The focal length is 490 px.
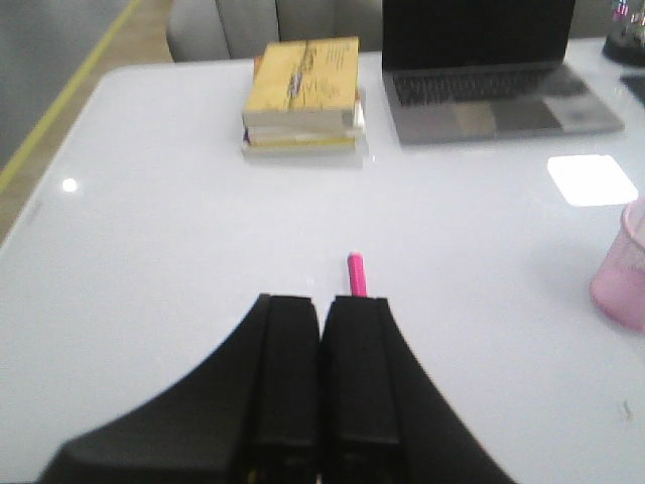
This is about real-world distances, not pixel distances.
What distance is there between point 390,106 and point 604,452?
503 millimetres

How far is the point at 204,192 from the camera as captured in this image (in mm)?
614

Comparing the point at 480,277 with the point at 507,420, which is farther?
the point at 480,277

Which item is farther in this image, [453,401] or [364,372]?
[453,401]

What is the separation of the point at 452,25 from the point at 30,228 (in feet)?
2.142

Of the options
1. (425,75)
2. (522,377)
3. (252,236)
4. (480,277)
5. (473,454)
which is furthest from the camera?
(425,75)

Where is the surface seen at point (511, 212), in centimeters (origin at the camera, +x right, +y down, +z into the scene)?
(21.3, -0.8, 56.3)

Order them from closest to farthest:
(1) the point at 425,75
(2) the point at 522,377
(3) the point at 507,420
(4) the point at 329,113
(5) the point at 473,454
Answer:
(5) the point at 473,454 → (3) the point at 507,420 → (2) the point at 522,377 → (4) the point at 329,113 → (1) the point at 425,75

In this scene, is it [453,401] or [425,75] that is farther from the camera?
[425,75]

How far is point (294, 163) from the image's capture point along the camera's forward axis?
64.8cm

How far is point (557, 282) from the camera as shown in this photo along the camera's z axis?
489 millimetres

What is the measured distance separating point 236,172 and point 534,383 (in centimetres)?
41.5

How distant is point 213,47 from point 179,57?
0.085 meters

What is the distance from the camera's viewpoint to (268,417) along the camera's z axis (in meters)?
0.076

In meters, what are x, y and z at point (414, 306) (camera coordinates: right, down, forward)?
(0.088, 0.083, 0.476)

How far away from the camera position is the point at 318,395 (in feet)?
0.270

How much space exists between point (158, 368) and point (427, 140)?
1.420 ft

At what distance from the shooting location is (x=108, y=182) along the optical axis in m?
0.635

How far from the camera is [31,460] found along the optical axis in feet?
1.263

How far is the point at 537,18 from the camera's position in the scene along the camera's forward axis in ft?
2.537

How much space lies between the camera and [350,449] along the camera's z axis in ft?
0.231

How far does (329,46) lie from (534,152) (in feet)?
1.105

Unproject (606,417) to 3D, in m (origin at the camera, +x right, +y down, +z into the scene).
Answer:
(0.222, 0.156, 0.391)
